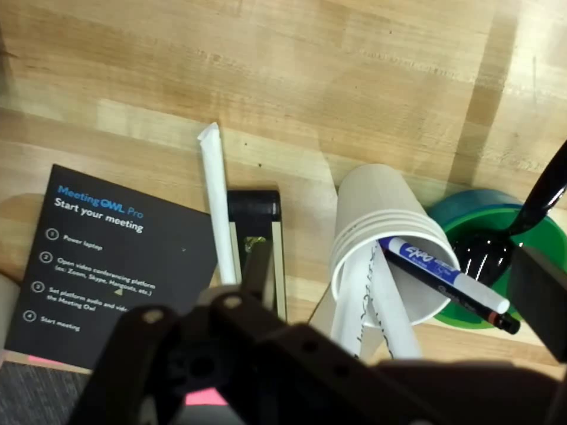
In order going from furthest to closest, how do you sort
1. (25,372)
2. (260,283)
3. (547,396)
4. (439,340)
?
(25,372) > (439,340) > (260,283) > (547,396)

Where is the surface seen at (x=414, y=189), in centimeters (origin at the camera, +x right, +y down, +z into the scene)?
(10.8, -1.9, 34.8)

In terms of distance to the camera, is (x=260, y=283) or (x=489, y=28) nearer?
(x=260, y=283)

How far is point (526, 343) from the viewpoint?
1.412 ft

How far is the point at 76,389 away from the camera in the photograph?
2119mm

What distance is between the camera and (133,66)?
0.311m

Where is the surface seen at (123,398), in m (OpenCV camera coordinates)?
(-0.030, 0.034, 0.083)

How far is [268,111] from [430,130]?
0.123m

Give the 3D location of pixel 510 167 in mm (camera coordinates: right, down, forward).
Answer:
(180, -36, 332)

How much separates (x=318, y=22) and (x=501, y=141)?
164 millimetres

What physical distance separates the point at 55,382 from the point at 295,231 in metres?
2.172

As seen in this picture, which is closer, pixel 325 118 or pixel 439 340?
pixel 325 118

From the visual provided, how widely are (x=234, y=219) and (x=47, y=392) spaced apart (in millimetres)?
2261

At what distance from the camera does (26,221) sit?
1.264ft

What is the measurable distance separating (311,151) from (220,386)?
9.54 inches

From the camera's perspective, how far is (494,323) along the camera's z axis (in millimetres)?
225

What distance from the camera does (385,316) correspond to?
253mm

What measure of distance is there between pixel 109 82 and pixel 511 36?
0.922 feet

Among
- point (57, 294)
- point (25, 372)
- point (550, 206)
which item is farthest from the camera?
point (25, 372)

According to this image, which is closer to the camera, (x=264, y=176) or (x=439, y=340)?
(x=264, y=176)

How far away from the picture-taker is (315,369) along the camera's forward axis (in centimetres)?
8.3

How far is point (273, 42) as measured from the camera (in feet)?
0.972

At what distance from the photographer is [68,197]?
36.1 cm
